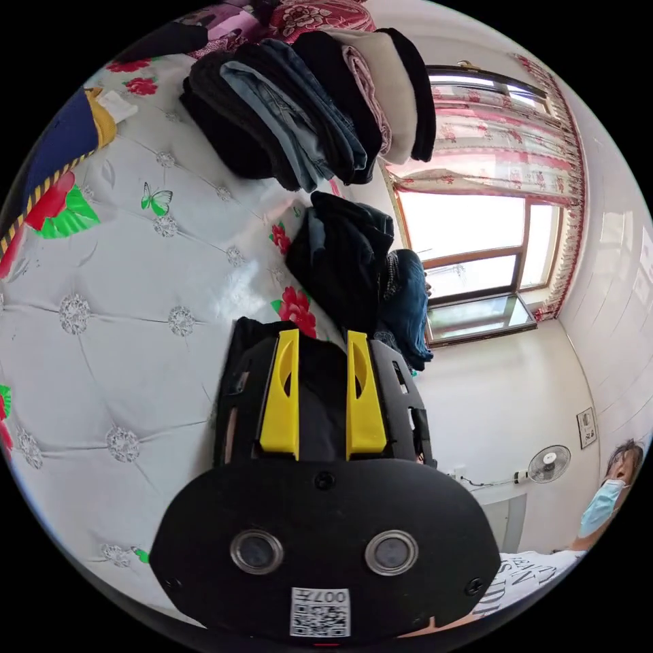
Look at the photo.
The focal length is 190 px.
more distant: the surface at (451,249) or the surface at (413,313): the surface at (451,249)
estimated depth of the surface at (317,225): 42.9 cm
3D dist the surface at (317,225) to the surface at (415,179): 130.8 cm
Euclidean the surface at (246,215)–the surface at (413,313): 44.6 cm
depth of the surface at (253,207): 28.8 cm
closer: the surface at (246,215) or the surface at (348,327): the surface at (246,215)
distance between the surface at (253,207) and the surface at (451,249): 194.0 cm
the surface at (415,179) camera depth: 108.6 cm
